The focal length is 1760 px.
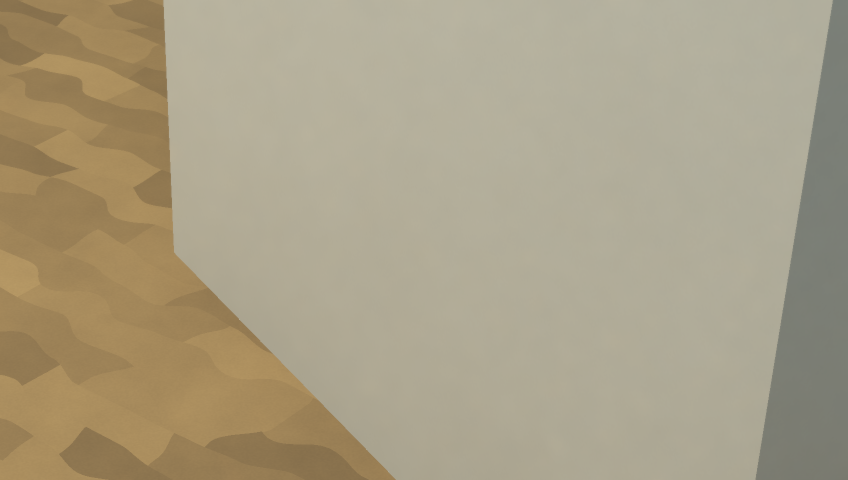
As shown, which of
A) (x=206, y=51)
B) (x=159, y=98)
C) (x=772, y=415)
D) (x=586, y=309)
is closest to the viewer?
(x=772, y=415)

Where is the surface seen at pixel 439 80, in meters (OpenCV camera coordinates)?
(0.004, -0.041, 0.455)

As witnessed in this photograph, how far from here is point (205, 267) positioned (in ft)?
2.050

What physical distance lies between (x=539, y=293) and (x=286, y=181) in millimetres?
135

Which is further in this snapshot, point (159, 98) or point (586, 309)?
point (159, 98)

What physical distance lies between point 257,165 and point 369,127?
0.266 feet

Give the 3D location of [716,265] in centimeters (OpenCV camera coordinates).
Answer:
(6.2, 0.5, 37.6)

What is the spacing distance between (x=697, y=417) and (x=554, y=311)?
54 millimetres

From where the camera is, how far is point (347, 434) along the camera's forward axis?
1.818ft

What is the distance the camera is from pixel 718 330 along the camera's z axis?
38.1cm

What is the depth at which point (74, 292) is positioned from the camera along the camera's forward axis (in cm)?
62.1

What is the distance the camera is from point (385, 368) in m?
0.523

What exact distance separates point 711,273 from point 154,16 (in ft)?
1.673

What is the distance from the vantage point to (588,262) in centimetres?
41.7

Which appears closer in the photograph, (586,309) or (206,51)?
(586,309)

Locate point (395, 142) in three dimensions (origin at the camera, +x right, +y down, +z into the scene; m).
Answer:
(-0.008, -0.027, 0.483)

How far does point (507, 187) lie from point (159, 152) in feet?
1.003

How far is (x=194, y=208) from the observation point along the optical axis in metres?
0.620

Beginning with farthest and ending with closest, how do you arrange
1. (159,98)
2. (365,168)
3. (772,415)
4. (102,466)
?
(159,98), (102,466), (365,168), (772,415)

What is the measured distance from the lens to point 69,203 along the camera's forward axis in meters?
0.677

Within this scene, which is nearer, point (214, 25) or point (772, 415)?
point (772, 415)

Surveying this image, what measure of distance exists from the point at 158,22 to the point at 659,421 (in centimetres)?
48.2

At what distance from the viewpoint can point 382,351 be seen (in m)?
0.522
